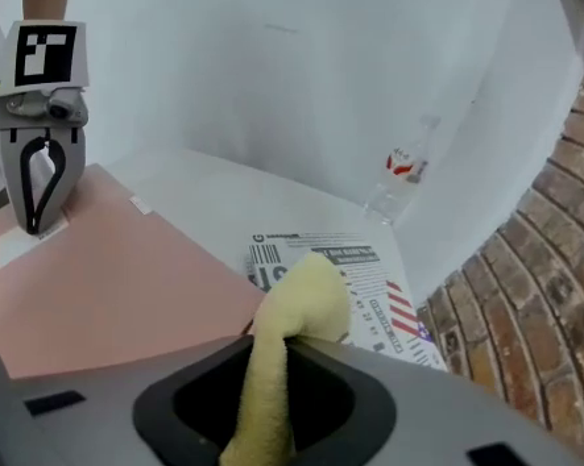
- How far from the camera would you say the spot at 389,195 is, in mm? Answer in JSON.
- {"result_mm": 351}
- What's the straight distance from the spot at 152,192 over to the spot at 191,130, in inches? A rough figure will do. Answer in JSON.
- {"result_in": 11}
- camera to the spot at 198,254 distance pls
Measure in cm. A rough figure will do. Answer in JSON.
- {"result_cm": 15}
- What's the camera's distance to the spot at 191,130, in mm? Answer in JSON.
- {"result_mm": 464}
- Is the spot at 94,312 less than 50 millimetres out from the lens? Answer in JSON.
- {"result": false}
